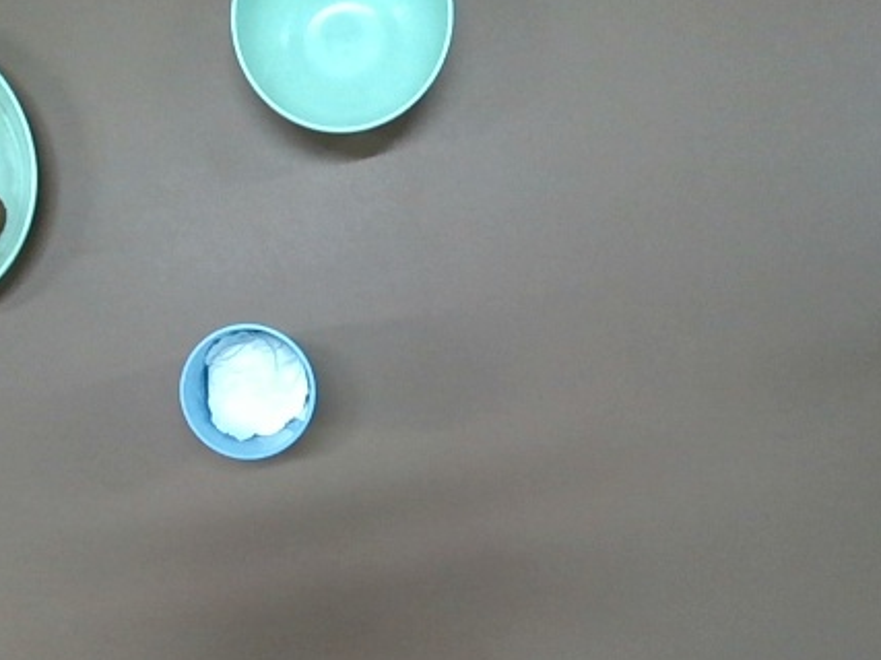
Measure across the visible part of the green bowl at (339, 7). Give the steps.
True size ~ 13.3 cm
Edge pixels: (232, 29), (450, 29)
Apparent size = 450 - 232 = 218 px
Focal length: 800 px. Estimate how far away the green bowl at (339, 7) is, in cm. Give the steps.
Depth = focal length * true size / apparent size = 800 * 13.3 / 218 = 48.8 cm
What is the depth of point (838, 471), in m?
0.574
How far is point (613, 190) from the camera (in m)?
0.546
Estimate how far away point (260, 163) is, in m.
0.544
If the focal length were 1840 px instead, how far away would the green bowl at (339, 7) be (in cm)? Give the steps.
Depth = focal length * true size / apparent size = 1840 * 13.3 / 218 = 112.3 cm
